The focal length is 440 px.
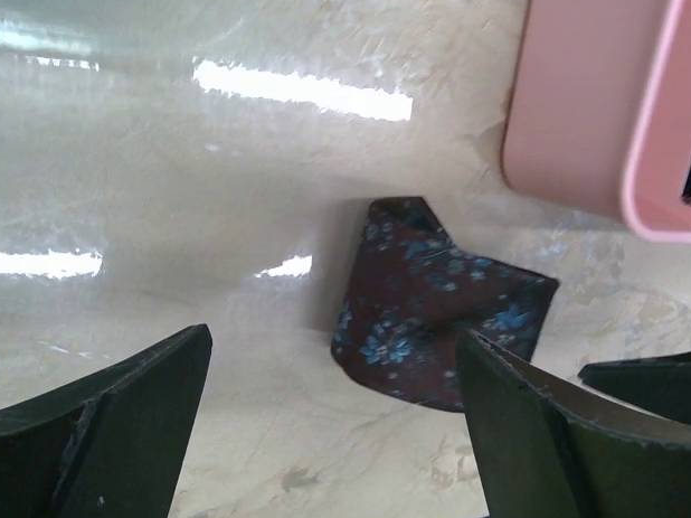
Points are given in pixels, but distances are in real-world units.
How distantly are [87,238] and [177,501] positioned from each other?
14.2 centimetres

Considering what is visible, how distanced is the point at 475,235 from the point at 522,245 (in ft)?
0.12

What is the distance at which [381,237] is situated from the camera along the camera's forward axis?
18.2 centimetres

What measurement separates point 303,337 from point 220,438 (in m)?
0.07

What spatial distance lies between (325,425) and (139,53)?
200mm

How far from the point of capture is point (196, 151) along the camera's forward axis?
0.18m

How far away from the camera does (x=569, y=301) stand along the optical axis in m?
0.29

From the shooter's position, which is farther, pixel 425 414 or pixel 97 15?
pixel 425 414

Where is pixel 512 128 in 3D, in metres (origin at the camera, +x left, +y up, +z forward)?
(-0.087, 0.068, 0.224)

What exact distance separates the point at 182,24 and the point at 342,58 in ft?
0.22

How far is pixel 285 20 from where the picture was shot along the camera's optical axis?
0.590 feet

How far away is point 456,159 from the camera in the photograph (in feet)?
0.75

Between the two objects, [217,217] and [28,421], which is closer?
[28,421]

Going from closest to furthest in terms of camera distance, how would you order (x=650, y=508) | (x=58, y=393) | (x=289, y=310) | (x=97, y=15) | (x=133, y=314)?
(x=650, y=508), (x=58, y=393), (x=97, y=15), (x=133, y=314), (x=289, y=310)

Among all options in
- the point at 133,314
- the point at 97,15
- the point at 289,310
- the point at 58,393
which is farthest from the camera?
the point at 289,310

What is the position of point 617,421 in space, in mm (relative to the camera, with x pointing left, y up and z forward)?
(-45, -27, 70)

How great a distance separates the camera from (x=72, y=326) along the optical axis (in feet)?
0.60

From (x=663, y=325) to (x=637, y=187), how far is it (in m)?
0.19

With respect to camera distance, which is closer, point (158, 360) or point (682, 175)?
point (158, 360)

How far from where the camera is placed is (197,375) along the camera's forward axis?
5.37 inches

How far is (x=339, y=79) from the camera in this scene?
0.20 meters

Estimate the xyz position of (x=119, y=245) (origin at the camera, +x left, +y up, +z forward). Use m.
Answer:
(0.093, 0.005, 0.180)

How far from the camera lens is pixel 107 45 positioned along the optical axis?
0.527ft
